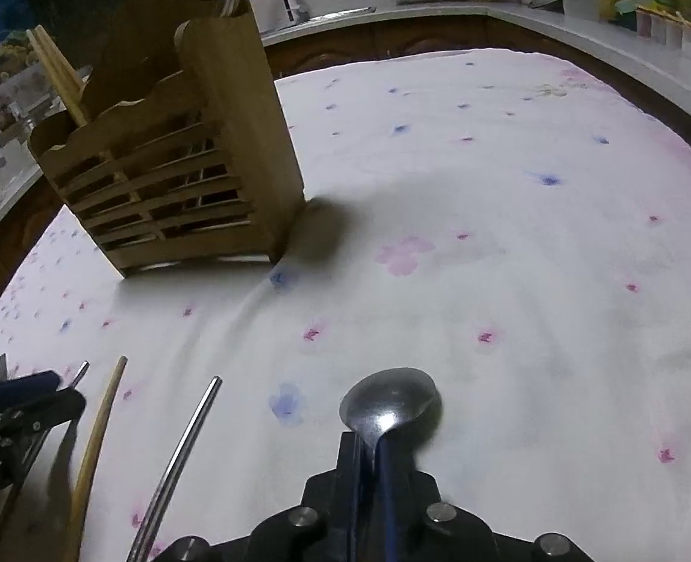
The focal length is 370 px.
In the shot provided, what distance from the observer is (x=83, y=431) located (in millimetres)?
154

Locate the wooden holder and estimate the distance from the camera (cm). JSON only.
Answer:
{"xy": [164, 173], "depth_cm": 17.1}

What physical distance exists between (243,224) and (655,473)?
0.710 ft

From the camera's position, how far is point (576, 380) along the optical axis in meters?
0.116

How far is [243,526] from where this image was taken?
107mm

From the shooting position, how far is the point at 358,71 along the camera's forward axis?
0.444m

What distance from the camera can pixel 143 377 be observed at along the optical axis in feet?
0.554

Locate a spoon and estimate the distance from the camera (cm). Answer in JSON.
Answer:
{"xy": [391, 400], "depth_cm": 11.9}

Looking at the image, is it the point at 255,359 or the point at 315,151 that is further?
the point at 315,151

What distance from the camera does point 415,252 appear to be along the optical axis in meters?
0.183

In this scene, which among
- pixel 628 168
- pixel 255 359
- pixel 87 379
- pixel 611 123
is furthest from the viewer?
pixel 611 123

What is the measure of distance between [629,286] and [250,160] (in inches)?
7.60

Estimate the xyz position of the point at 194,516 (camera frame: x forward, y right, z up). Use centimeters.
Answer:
(11.3, -6.0, -8.7)

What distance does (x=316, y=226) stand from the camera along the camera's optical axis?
218mm

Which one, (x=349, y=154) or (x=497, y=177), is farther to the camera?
(x=349, y=154)

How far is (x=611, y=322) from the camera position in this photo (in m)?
0.128

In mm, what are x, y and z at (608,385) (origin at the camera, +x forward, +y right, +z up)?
(111, 99, -35)

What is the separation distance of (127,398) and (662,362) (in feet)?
0.827

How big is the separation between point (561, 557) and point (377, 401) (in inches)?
3.10
